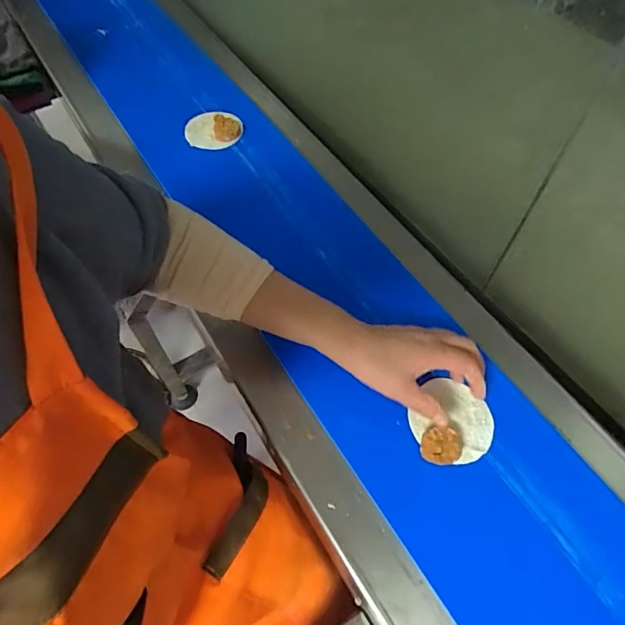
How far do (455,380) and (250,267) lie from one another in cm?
25.0

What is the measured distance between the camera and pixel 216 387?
1.405 m

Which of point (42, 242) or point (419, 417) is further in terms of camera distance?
point (419, 417)

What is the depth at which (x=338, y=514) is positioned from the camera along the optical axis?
436 mm

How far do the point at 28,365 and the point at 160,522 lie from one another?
0.531ft

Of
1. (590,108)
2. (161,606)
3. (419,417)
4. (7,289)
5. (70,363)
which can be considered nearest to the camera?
(7,289)

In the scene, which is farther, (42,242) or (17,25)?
(17,25)

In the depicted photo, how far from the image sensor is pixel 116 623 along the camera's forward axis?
0.299 m

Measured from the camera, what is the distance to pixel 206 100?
0.755 m

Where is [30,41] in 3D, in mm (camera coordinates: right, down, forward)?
(-557, -536, 912)

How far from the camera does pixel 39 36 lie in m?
0.910

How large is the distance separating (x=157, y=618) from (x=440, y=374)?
35.0 cm

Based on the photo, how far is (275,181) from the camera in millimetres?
671

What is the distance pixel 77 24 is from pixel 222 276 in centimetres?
78.8

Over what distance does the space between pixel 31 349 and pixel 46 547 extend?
10.6 cm

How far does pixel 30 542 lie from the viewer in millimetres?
224

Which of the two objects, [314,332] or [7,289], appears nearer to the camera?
[7,289]

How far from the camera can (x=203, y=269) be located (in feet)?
1.501

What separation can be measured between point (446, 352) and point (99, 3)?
101.2cm

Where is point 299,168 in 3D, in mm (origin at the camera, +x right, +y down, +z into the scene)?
(-18, -207, 664)

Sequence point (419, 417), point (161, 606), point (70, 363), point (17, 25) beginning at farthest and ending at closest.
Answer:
point (17, 25)
point (419, 417)
point (161, 606)
point (70, 363)

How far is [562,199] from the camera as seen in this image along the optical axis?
164.9 cm

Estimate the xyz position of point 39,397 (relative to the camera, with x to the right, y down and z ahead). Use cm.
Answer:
(-13.5, 4.2, 22.8)
